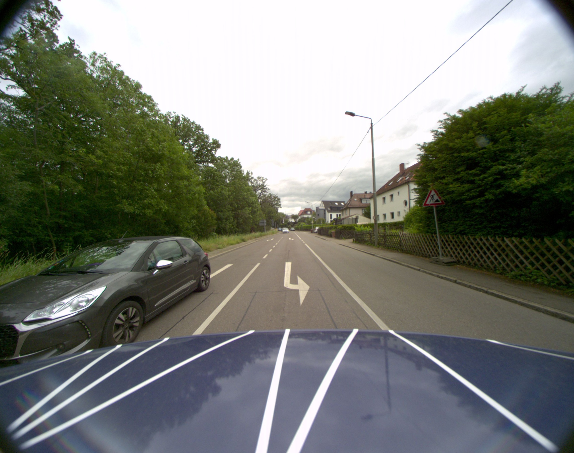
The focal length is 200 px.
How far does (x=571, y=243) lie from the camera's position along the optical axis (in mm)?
4977

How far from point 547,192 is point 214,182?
3216cm

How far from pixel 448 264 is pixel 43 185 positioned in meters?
19.0

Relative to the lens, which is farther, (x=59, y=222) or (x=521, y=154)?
(x=59, y=222)

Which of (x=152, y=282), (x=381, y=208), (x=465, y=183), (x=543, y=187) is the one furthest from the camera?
(x=381, y=208)

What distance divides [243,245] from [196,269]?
47.4ft

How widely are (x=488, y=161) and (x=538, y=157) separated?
95 cm

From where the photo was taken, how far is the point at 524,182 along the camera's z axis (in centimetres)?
473

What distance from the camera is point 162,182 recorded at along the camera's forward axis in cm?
1445

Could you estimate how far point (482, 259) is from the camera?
609 centimetres

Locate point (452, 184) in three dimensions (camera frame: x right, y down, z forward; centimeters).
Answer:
(520, -140, 638)

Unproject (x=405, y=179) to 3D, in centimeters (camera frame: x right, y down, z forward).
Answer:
(1688, -706, 2898)

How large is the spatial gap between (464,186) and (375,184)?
701 centimetres

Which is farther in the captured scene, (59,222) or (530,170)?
(59,222)

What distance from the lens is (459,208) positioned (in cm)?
683

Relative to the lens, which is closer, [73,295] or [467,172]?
[73,295]

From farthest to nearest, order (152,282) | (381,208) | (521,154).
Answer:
1. (381,208)
2. (521,154)
3. (152,282)

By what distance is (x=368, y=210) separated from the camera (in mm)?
43825

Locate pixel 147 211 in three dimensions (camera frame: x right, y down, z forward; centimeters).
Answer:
(-962, -116, 1377)

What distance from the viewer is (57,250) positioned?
12019 mm

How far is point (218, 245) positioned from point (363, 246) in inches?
440

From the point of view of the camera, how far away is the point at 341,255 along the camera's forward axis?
38.1 feet

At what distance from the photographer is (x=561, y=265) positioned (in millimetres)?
4296
